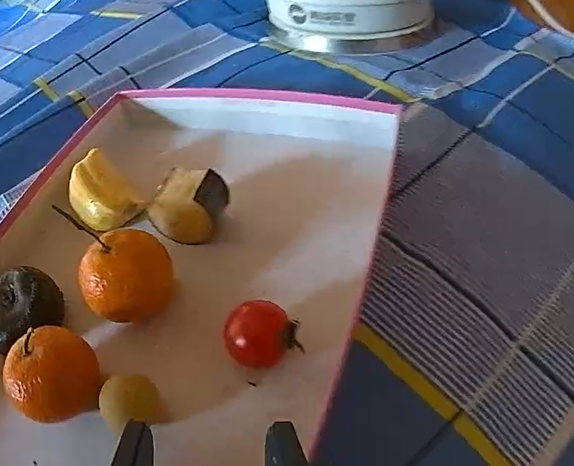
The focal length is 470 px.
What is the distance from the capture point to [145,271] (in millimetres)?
184

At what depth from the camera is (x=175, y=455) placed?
0.155 meters

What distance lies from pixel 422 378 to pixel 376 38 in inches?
10.99

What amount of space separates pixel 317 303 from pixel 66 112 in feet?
0.842

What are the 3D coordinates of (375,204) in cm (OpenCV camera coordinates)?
(4.5, -1.5, 23.2)

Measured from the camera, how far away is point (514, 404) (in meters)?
0.163

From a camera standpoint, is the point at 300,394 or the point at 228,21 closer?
the point at 300,394

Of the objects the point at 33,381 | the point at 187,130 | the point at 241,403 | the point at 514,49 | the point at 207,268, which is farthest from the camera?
the point at 514,49

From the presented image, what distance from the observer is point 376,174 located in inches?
9.69

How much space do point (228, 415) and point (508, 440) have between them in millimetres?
111

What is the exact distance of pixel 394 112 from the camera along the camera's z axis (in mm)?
238

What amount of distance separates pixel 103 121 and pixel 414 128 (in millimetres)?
198

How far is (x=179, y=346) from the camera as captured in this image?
0.615ft

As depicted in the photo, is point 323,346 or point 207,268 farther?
point 207,268

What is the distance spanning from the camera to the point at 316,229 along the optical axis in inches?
8.87

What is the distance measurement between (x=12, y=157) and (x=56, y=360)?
214 mm

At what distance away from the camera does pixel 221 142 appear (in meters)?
0.283

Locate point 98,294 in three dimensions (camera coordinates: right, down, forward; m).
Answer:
(-0.078, 0.024, 0.180)

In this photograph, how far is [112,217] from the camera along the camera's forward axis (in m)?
0.229

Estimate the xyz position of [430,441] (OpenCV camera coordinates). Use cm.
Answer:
(5.6, 7.4, 15.5)

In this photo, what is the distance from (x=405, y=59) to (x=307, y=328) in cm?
24.9

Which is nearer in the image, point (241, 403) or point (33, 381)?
point (33, 381)

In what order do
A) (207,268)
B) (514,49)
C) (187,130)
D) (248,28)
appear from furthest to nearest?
1. (248,28)
2. (514,49)
3. (187,130)
4. (207,268)
